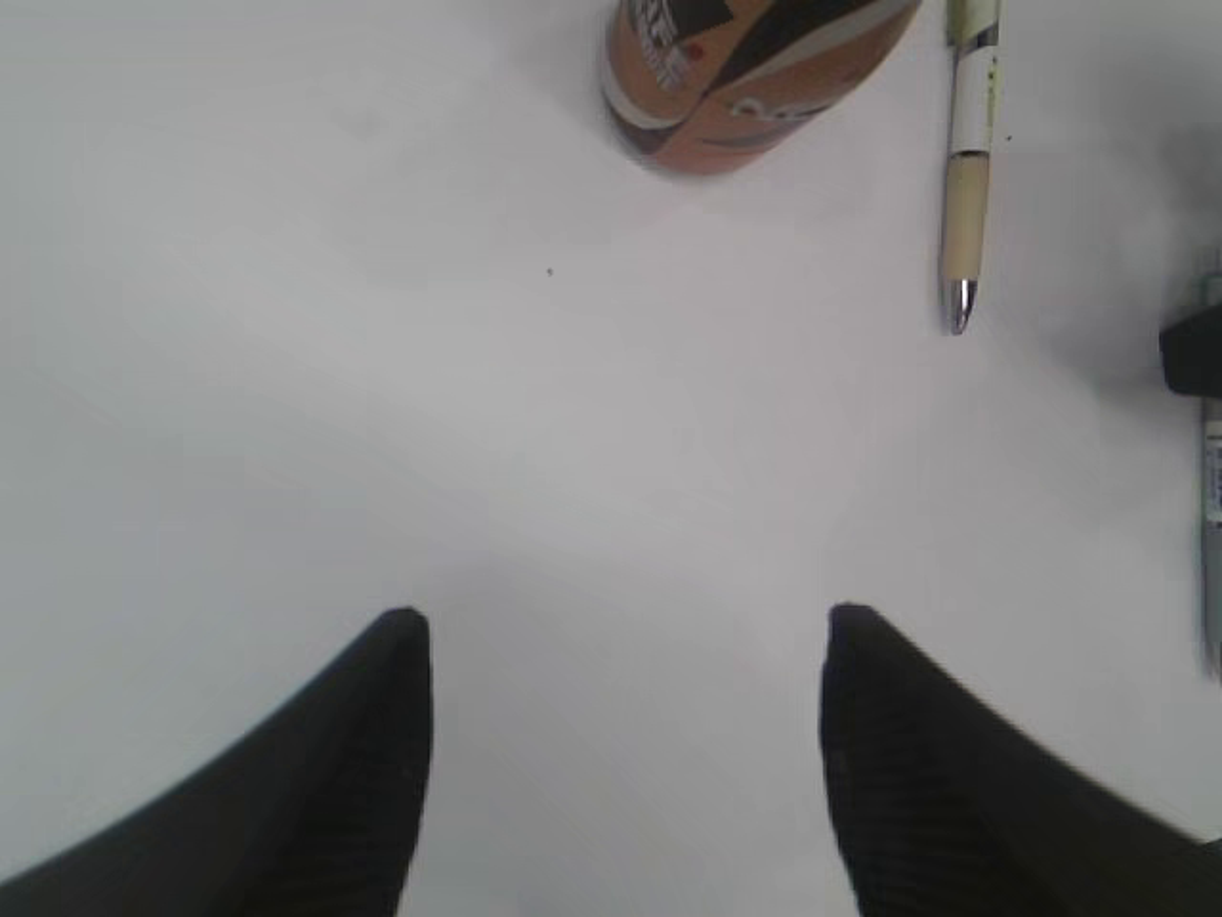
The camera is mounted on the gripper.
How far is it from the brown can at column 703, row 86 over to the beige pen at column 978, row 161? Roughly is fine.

12 centimetres

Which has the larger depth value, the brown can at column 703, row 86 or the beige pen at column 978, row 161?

The beige pen

